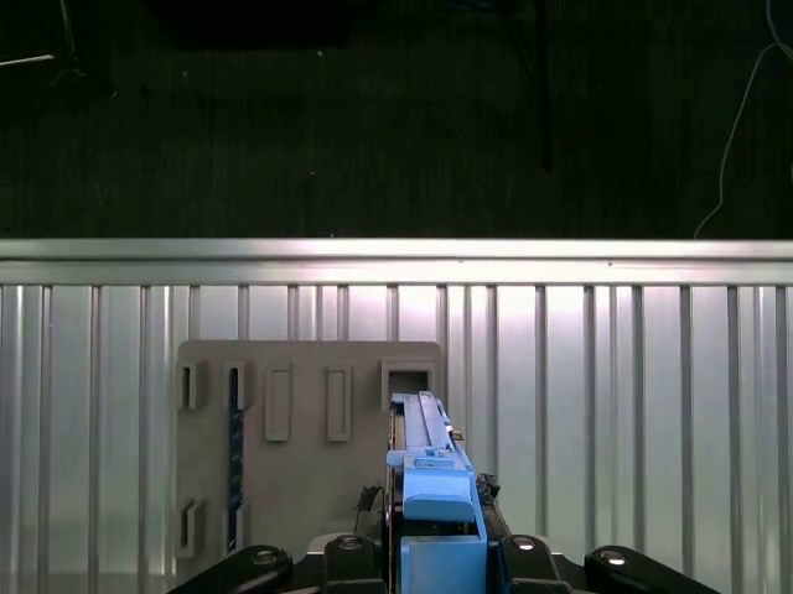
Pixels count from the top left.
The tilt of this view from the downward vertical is 2°.
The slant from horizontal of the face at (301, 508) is 2°.
